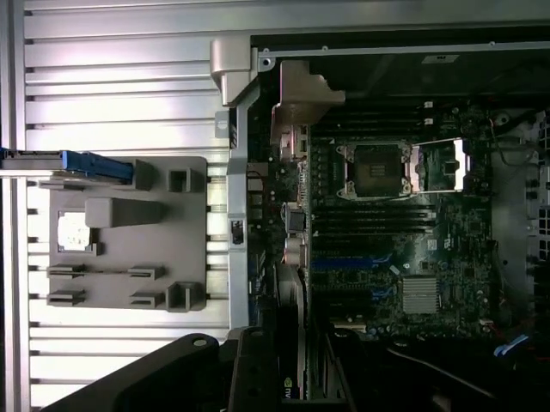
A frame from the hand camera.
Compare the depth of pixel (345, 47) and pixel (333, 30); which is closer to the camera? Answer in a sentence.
Of pixel (333, 30) and pixel (345, 47), the one nearer the lens is pixel (345, 47).

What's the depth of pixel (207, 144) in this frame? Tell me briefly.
In camera coordinates, pixel (207, 144) has a depth of 0.458 m.

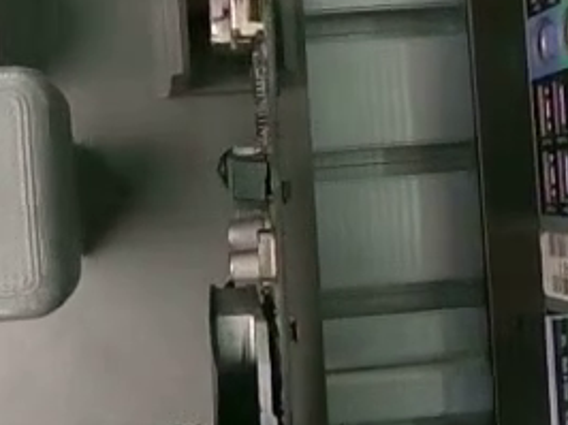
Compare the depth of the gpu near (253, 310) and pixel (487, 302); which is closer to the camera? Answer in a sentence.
Of pixel (487, 302) and the gpu near (253, 310), the one nearer the lens is the gpu near (253, 310).

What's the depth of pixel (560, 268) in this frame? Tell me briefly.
In camera coordinates, pixel (560, 268) has a depth of 0.226 m.

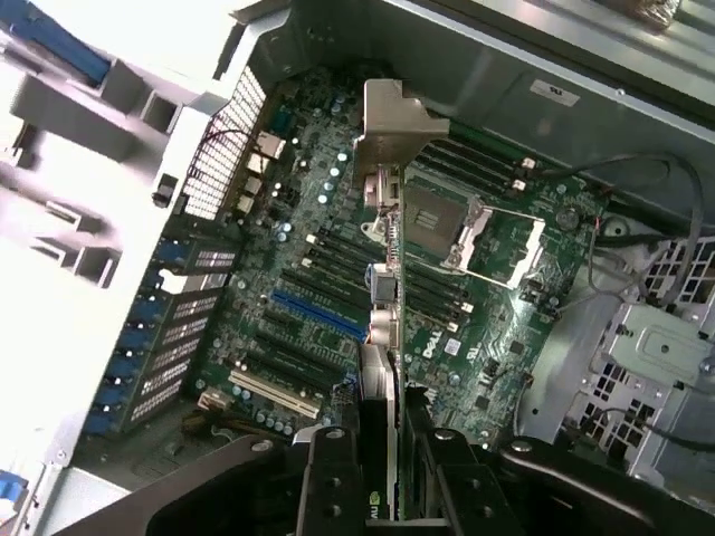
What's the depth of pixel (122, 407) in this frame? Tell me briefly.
In camera coordinates, pixel (122, 407) has a depth of 0.298 m.

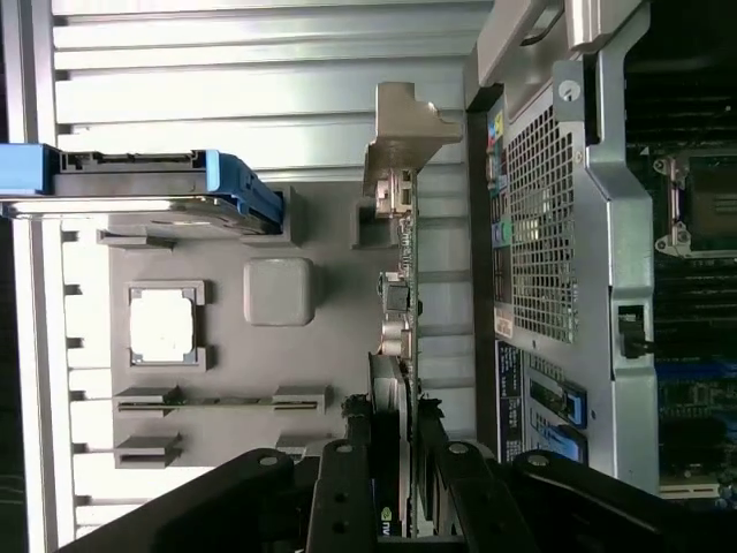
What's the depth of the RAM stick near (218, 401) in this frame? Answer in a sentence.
In camera coordinates, the RAM stick near (218, 401) has a depth of 0.325 m.

